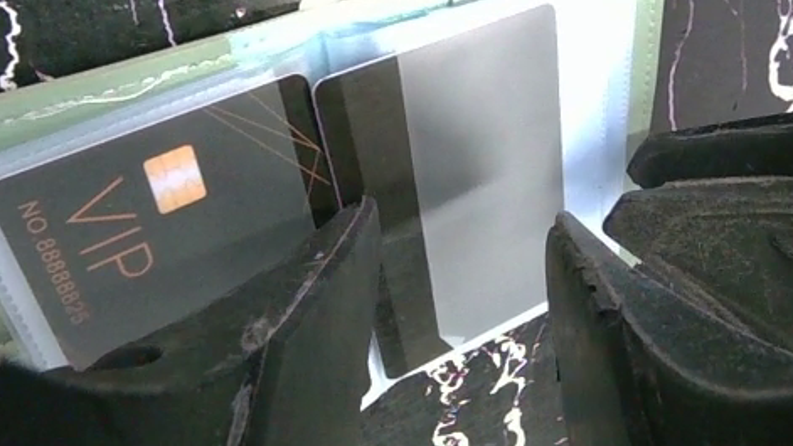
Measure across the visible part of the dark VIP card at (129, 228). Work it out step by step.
Actual span ~ 5.5 cm
Opposite edges: (27, 281), (316, 134)
Apparent span = sqrt((316 - 27)**2 + (281 - 134)**2) = 324 px
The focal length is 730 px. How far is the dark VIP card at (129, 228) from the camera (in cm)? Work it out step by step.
Depth = focal length * actual span / apparent span = 730 * 5.5 / 324 = 12.4 cm
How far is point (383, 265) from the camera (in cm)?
15.9
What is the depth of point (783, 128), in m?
0.165
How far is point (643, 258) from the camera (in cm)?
16.1
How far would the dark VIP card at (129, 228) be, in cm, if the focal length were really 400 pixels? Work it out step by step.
Depth = focal length * actual span / apparent span = 400 * 5.5 / 324 = 6.8 cm
